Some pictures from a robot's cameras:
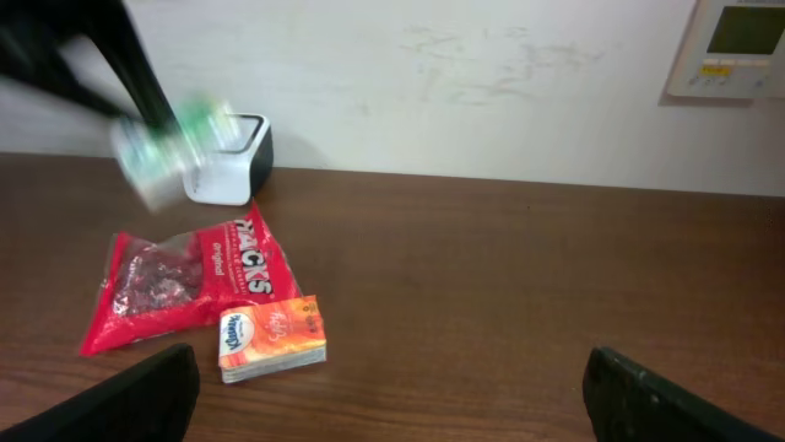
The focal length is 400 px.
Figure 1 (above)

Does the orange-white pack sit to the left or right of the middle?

left

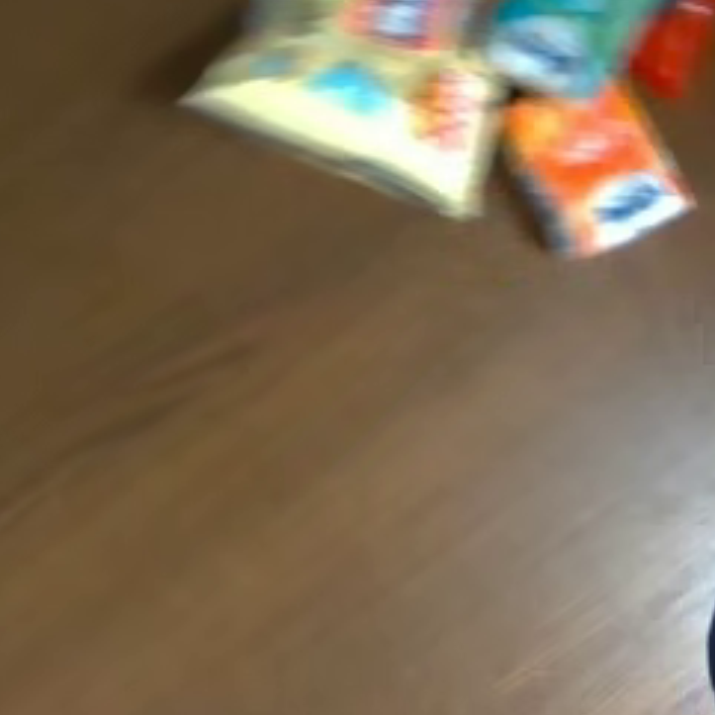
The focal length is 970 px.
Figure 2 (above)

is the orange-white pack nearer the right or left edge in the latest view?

right

